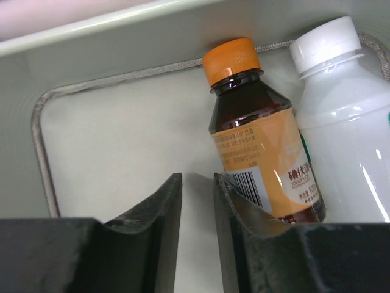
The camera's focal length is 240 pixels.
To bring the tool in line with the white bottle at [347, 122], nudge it right.
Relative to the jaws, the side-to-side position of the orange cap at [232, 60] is 1.7 centimetres to the right.
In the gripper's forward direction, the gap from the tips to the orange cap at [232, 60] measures 2.6 centimetres.
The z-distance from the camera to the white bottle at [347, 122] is 10.4 centimetres.
